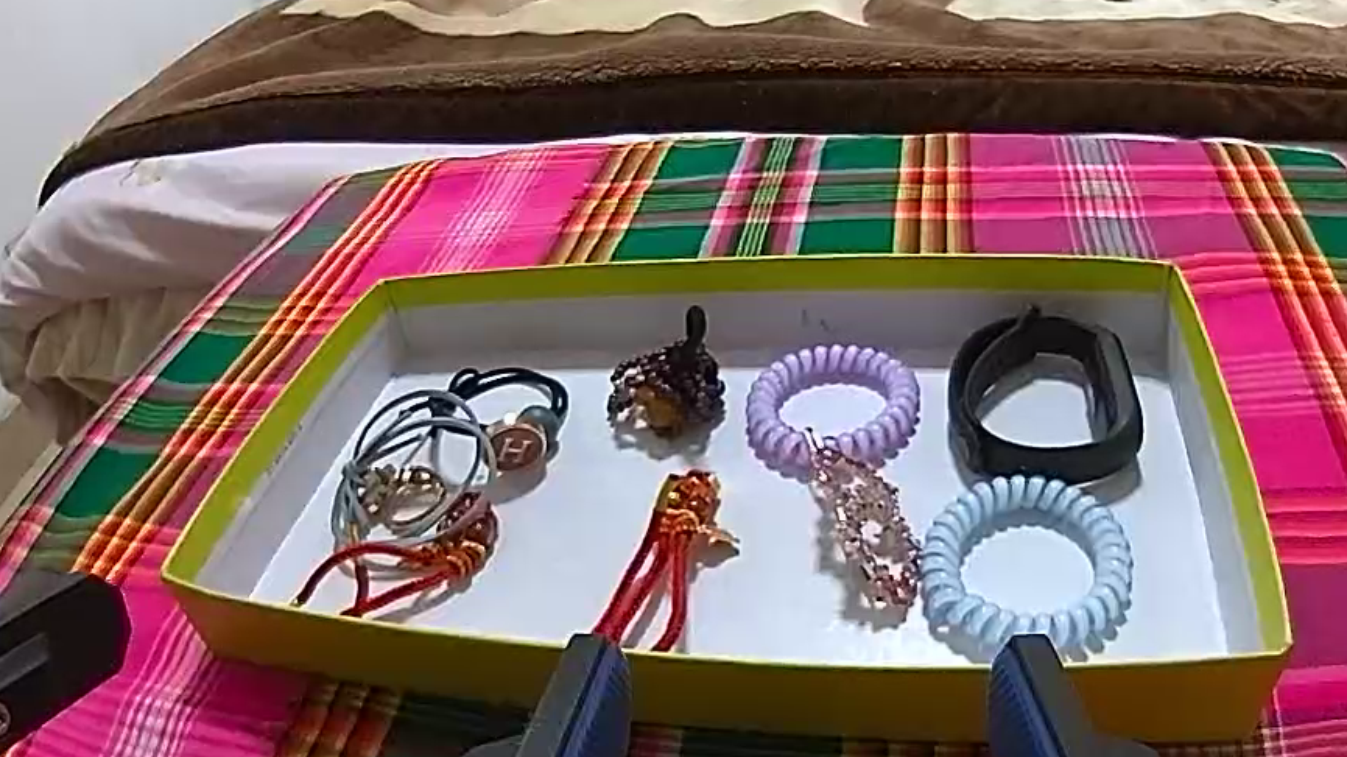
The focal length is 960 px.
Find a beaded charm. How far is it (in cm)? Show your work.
Location: (665, 385)
Edge pixels: (647, 354), (706, 430)
Size in pixels = sqrt((706 - 647)**2 + (430 - 354)**2) = 96 px
Physical size ~ 3.0 cm
Depth = focal length * physical size / size in pixels = 960 * 3.0 / 96 = 30.0 cm
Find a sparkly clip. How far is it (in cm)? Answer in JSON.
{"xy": [868, 522], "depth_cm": 24.9}
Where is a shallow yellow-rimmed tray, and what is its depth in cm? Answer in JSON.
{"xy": [1226, 455], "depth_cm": 22.7}
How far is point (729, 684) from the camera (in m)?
0.194
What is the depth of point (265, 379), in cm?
34.4
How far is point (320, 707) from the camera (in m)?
0.222
